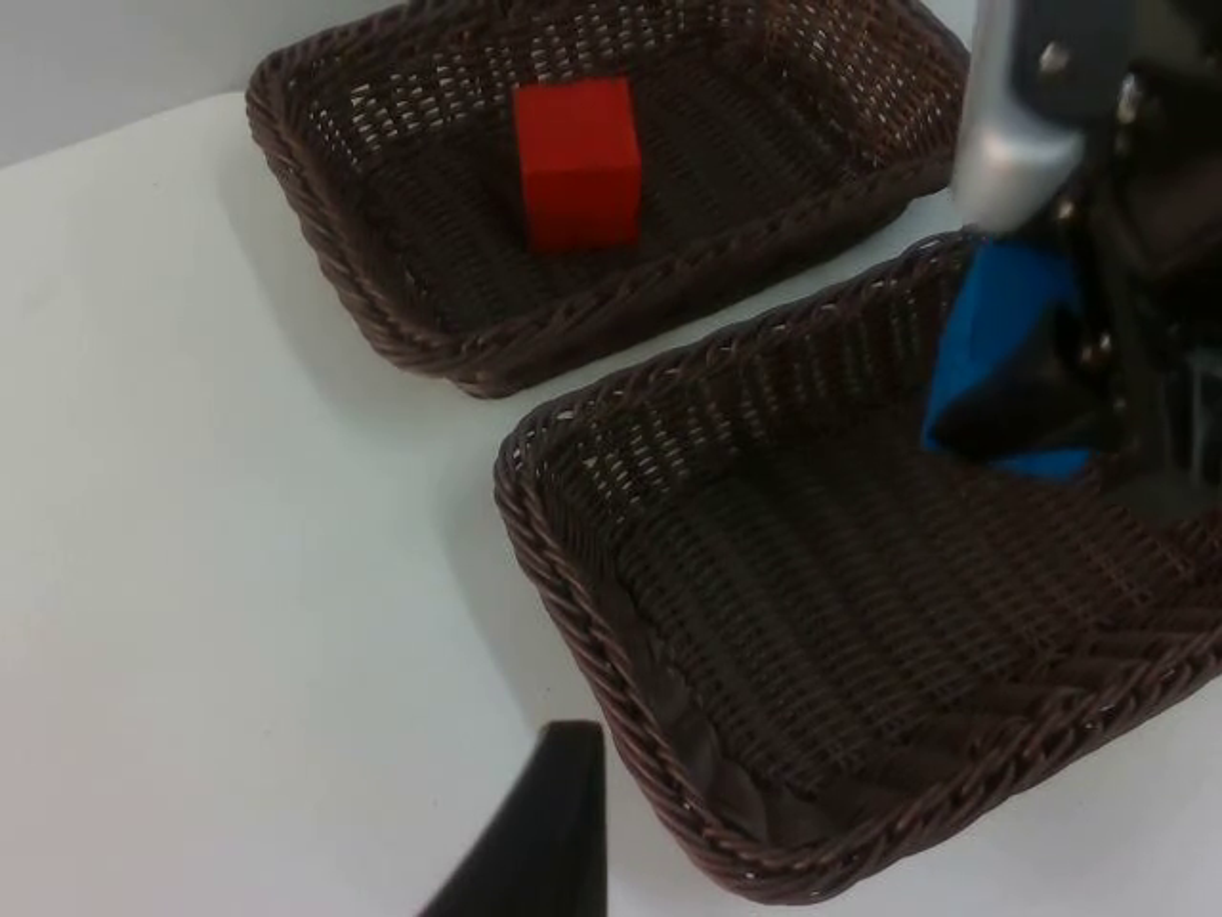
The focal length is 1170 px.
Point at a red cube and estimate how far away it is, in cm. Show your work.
Location: (579, 165)
Edge pixels: (572, 82), (589, 245)
Size in pixels = √((589 - 572)² + (245 - 82)²) = 164 px
True size ≈ 6.8 cm
Depth = focal length × true size / size in pixels = 1170 × 6.8 / 164 = 48.5 cm
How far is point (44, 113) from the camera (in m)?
0.557
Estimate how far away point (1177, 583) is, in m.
0.451
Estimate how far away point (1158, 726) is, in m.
0.437
